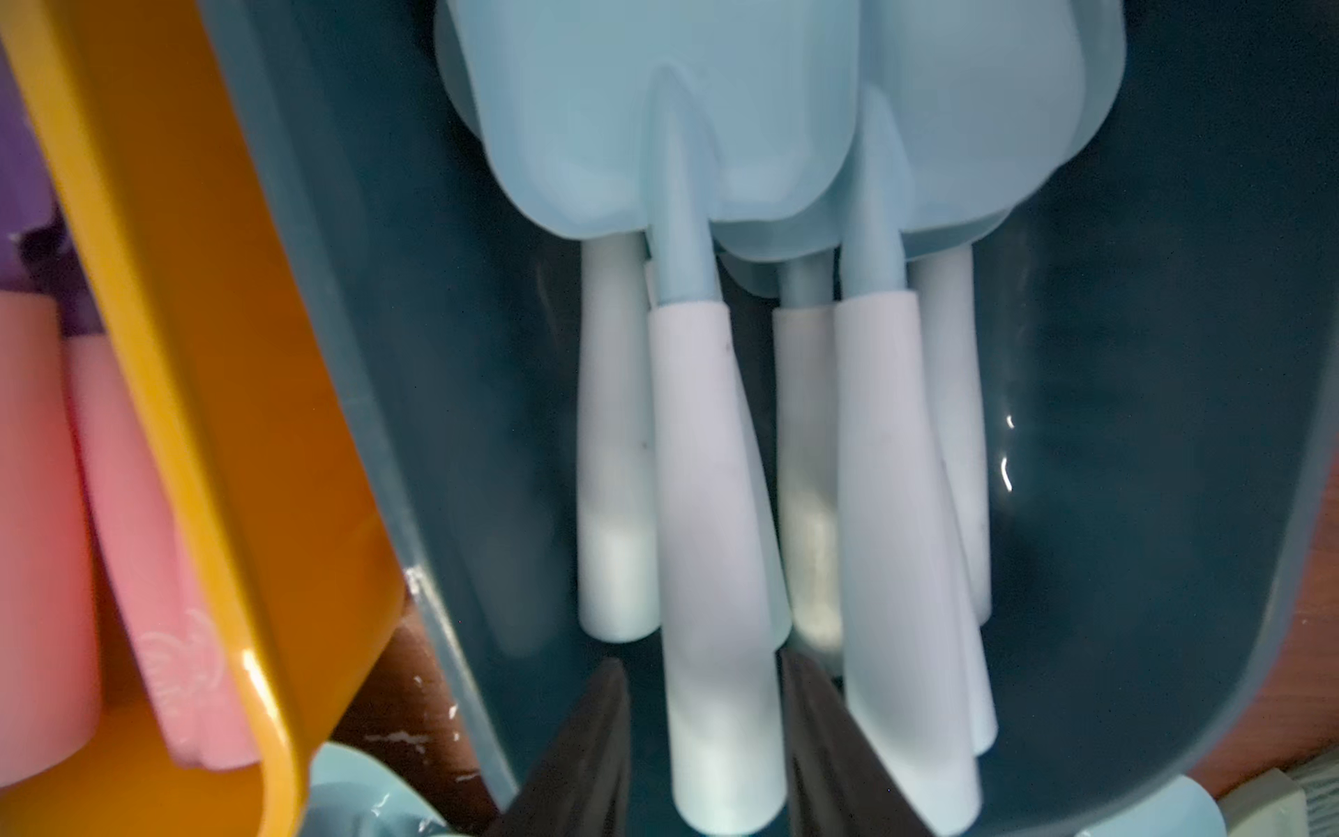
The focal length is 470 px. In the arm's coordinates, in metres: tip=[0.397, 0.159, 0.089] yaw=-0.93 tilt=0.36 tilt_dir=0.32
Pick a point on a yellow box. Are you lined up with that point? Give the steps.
Yellow box: pixel (160, 306)
Where the gripper would land: (673, 645)
Offset right in the image ≈ -0.080 m
Offset up in the image ≈ 0.068 m
Image right, in the arm's axes = (cos(yaw), sin(yaw)) = (cos(-0.93), sin(-0.93)) = (0.598, -0.802)
Image up, in the arm's axes = (-sin(yaw), cos(yaw)) = (0.802, 0.598)
Move = offset right · image right + offset up · image up = -0.080 · (0.598, -0.802) + 0.068 · (0.802, 0.598) = (0.007, 0.105) m
Goal = tip + move = (0.397, 0.159) + (0.007, 0.105) = (0.404, 0.264) m
Distance to move = √(0.007² + 0.105²) = 0.105 m
Lined up (within 0.02 m)? 0.105 ≥ 0.02, so no
